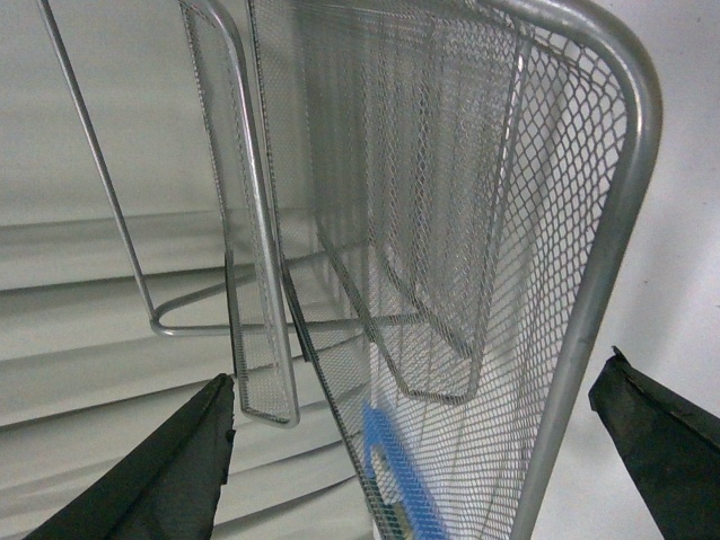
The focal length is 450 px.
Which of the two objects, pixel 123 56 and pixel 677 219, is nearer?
pixel 677 219

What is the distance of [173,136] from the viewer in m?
0.47

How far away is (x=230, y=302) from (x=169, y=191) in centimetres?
16.9

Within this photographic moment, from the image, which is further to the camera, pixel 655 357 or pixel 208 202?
pixel 208 202

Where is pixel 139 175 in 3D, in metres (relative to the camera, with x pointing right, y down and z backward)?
(-0.236, -0.102, -0.480)

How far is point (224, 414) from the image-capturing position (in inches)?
3.63

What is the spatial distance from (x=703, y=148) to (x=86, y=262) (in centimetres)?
54.4

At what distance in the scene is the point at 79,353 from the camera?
21.33 inches

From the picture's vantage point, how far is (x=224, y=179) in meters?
0.52

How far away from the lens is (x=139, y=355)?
1.887 ft

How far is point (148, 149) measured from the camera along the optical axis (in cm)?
47.1

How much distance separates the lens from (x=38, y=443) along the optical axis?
0.56m

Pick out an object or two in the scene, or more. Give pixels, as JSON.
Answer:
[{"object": "rack", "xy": [587, 258]}]

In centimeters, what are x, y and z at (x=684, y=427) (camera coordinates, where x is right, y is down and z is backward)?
(5.6, 2.7, -7.6)

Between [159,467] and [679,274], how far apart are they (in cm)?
20.6

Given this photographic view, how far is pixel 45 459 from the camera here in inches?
22.66

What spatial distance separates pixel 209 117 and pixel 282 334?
0.34m

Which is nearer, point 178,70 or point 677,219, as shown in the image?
point 677,219
